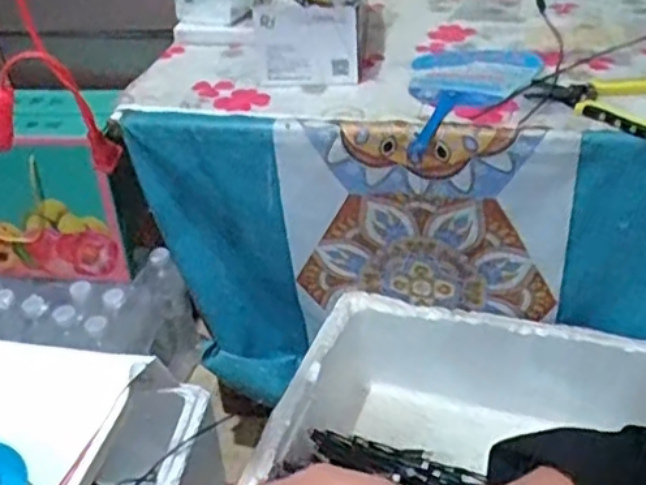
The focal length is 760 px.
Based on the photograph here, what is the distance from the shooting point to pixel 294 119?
0.819 metres

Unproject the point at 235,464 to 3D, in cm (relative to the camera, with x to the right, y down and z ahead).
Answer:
(-13.2, 33.2, 113.6)

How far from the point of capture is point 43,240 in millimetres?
1078

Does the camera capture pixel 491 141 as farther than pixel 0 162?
No

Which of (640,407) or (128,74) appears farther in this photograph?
(128,74)

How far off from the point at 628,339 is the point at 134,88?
2.144 ft

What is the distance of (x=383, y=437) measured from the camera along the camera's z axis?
100.9 cm

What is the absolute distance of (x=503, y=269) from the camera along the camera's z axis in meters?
0.882

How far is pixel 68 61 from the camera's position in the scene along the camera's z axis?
1119mm

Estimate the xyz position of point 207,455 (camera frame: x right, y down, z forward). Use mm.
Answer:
(-147, 272, 968)

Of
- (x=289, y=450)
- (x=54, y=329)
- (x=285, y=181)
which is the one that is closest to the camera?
(x=289, y=450)

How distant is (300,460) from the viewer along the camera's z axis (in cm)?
77.0

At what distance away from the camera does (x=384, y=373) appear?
3.202 feet

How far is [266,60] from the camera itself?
2.918 feet

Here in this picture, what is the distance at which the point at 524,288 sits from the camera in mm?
893

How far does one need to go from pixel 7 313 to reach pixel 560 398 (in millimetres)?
765

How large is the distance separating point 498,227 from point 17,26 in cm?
77.5

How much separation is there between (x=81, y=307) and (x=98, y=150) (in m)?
0.504

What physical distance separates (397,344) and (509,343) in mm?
138

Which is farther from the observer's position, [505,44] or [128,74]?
[128,74]

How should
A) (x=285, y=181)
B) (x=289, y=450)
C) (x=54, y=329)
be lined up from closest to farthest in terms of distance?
(x=289, y=450), (x=285, y=181), (x=54, y=329)

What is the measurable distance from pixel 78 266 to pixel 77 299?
47 millimetres

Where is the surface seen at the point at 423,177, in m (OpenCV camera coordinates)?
(0.108, -0.069, 0.818)
